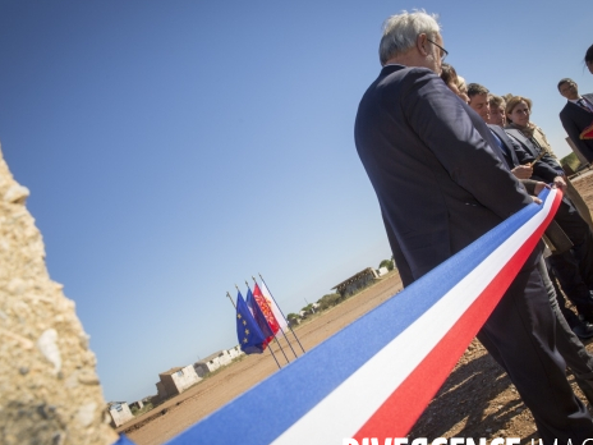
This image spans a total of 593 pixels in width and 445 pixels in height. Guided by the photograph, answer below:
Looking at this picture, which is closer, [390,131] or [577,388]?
[390,131]

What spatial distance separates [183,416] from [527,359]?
20099 millimetres

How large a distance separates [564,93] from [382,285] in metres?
30.0

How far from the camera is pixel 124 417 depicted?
3590 centimetres

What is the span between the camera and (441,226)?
185 cm

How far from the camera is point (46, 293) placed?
0.69 m

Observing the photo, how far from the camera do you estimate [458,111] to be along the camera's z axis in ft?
5.91

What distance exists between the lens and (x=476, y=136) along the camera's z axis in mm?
1757

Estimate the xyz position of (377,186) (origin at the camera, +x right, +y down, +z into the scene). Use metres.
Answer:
(0.44, -0.20, 2.15)

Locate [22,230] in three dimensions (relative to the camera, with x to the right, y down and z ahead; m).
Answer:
(-0.50, 0.02, 0.72)

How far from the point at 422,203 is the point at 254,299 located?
493 inches

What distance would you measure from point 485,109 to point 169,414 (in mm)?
24495

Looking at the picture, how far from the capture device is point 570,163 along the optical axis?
20310 millimetres

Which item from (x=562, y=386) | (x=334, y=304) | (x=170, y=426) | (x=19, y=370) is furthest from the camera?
(x=334, y=304)

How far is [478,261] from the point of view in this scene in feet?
4.82

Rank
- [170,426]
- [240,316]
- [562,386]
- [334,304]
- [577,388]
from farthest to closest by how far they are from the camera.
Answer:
[334,304]
[170,426]
[240,316]
[577,388]
[562,386]

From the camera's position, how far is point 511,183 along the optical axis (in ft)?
5.79

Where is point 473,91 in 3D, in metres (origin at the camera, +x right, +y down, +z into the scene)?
(1.77, -1.31, 3.99)

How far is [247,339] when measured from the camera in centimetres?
1331

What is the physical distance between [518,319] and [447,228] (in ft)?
1.57

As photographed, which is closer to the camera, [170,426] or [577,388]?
[577,388]

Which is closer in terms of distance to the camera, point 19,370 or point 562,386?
point 19,370

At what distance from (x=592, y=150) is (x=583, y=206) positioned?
3.38ft
